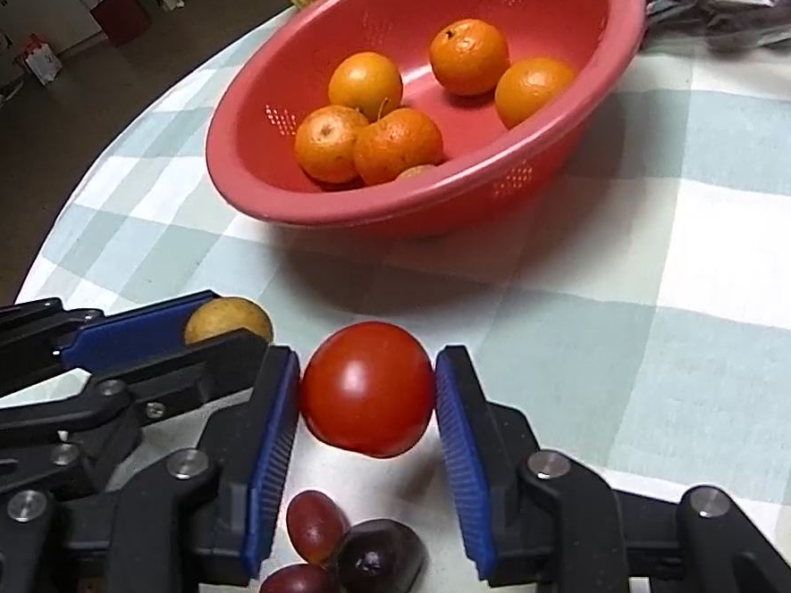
Of the two objects the dark cherry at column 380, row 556 and the orange at column 464, row 53, which is shorter lengthwise in real life?
(A) the orange
(B) the dark cherry
Answer: B
Hey, how would you shift the red tomato at column 365, row 395 so it ends up where the orange at column 464, row 53 is? Use the camera's left/right, up/down and forward/back.
(A) right 0.047 m, down 0.115 m and forward 0.136 m
(B) right 0.047 m, up 0.115 m and forward 0.136 m
(C) left 0.047 m, down 0.115 m and forward 0.136 m
(D) left 0.047 m, up 0.115 m and forward 0.136 m
Answer: B
To reach where the dark cherry sits, must the orange at column 464, row 53 move closer to the camera or farther from the camera?
(A) farther
(B) closer
Answer: B
Which vertical direction in the image is the orange at column 464, row 53 from the dark cherry? Choose up or down.
(A) up
(B) down
Answer: A
